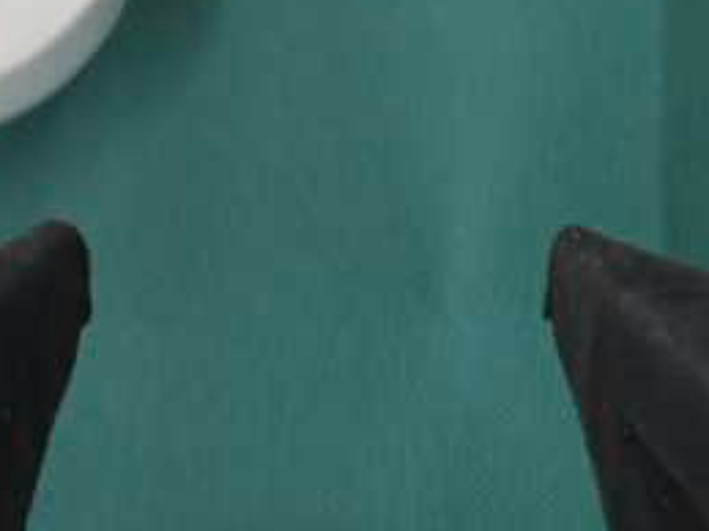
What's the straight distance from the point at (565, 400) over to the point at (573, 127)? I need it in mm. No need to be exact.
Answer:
45 millimeters
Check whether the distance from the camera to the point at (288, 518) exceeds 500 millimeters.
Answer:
no
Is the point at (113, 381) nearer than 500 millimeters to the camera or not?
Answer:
yes
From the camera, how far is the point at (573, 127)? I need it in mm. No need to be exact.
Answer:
286 millimeters
